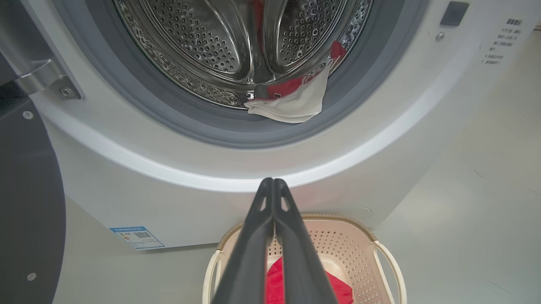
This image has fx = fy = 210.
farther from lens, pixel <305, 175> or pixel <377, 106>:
pixel <305, 175>
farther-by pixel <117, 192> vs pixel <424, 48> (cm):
10.4
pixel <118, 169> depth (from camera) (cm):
26.4
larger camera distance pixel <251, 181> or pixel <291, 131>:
pixel <251, 181>
